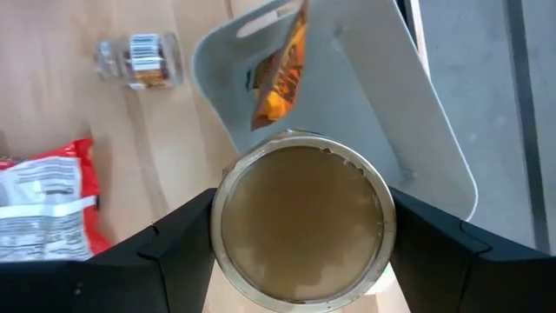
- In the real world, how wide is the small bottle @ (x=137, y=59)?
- Somewhere near 0.039 m.
